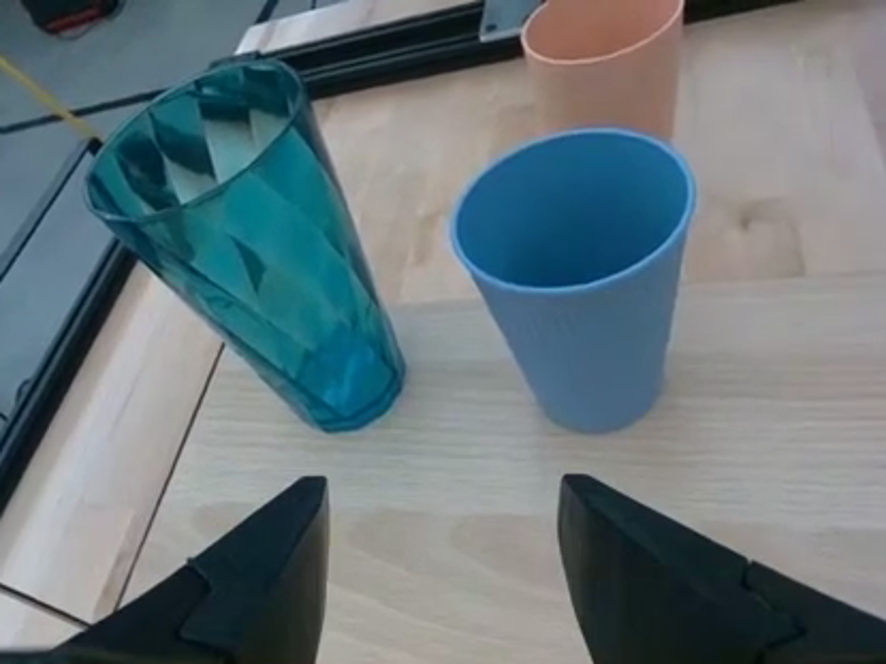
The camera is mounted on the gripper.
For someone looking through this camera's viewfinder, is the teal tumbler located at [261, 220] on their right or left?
Left.

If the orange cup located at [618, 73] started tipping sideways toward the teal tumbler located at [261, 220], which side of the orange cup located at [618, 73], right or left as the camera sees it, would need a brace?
Left.

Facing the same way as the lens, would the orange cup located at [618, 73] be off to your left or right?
Right.

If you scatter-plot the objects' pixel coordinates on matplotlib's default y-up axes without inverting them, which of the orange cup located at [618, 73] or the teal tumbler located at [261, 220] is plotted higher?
The teal tumbler.

